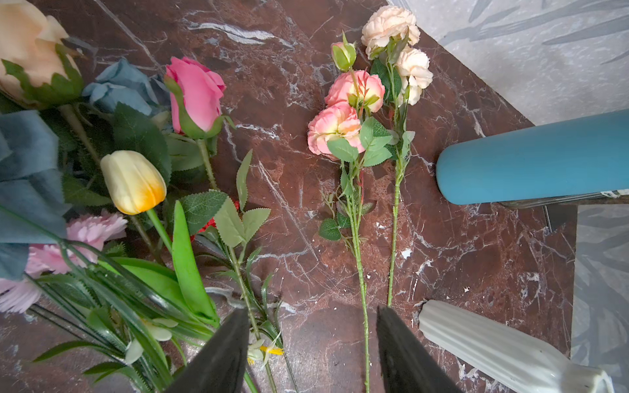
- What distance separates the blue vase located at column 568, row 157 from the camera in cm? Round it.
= 24
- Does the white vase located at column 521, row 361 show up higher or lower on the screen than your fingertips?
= lower
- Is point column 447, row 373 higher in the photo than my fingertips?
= no
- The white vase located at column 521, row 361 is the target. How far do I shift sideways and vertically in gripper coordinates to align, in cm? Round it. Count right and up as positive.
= +22, -17
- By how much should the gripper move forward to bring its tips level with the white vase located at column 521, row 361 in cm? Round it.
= 7
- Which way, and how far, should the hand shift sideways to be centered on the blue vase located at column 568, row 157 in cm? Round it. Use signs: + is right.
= +28
